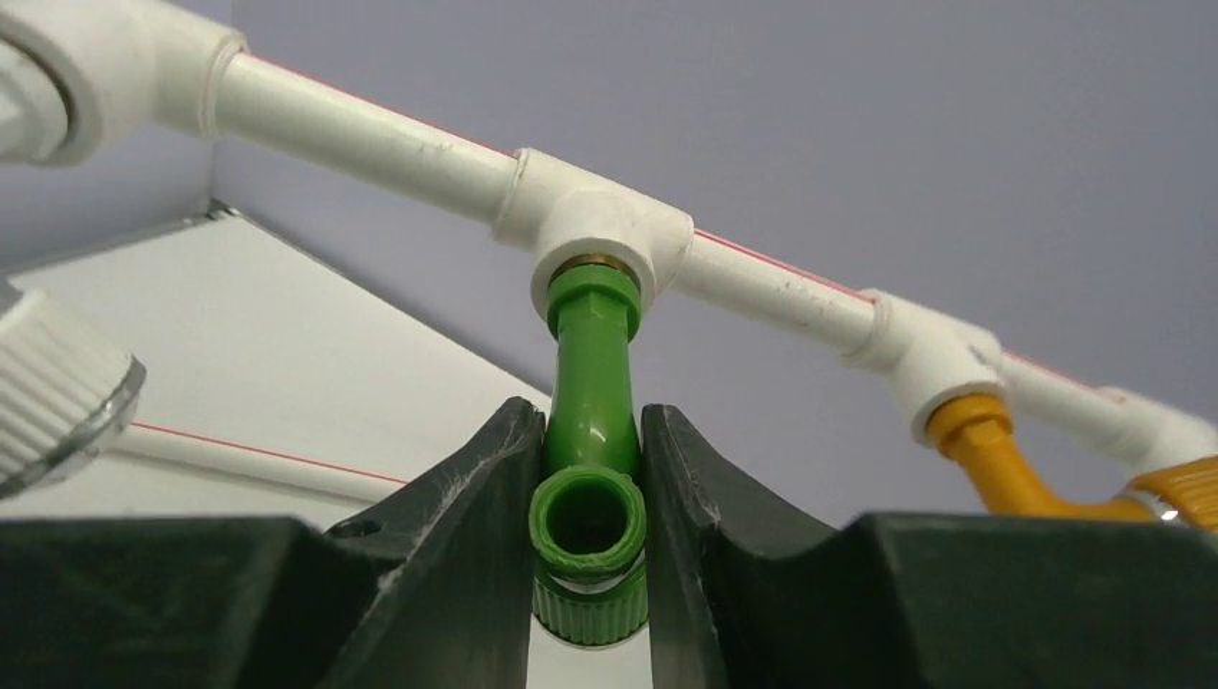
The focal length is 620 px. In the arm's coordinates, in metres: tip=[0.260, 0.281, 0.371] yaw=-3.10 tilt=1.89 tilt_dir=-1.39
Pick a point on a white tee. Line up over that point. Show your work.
White tee: pixel (603, 237)
Where the gripper would land: (594, 417)
Gap right in the picture ~ -0.009 m
Gap up in the picture ~ 0.047 m
Picture right, in the arm's axes = (cos(yaw), sin(yaw)) = (cos(-3.10), sin(-3.10)) = (-0.999, -0.042)
Picture up, in the arm's axes = (-sin(yaw), cos(yaw)) = (0.042, -0.999)
Move = gap right * picture right + gap up * picture up = -0.009 * (-0.999, -0.042) + 0.047 * (0.042, -0.999) = (0.011, -0.047) m
Goal = tip + move = (0.260, 0.281) + (0.011, -0.047) = (0.271, 0.234) m
Length of the move = sqrt(0.011**2 + (-0.047)**2) = 0.048 m
Lined up before the move (within 0.02 m)? 0.048 >= 0.02, so no
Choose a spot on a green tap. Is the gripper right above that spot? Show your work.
Green tap: pixel (592, 352)
Where the gripper would land: (594, 417)
Gap right in the picture ~ -0.006 m
Gap up in the picture ~ 0.009 m
Picture right, in the arm's axes = (cos(yaw), sin(yaw)) = (cos(-3.10), sin(-3.10)) = (-0.999, -0.042)
Picture up, in the arm's axes = (-sin(yaw), cos(yaw)) = (0.042, -0.999)
Move = gap right * picture right + gap up * picture up = -0.006 * (-0.999, -0.042) + 0.009 * (0.042, -0.999) = (0.006, -0.009) m
Goal = tip + move = (0.260, 0.281) + (0.006, -0.009) = (0.266, 0.272) m
Length of the move = sqrt(0.006**2 + (-0.009)**2) = 0.011 m
Lined up (within 0.02 m)? 0.011 < 0.02, so yes
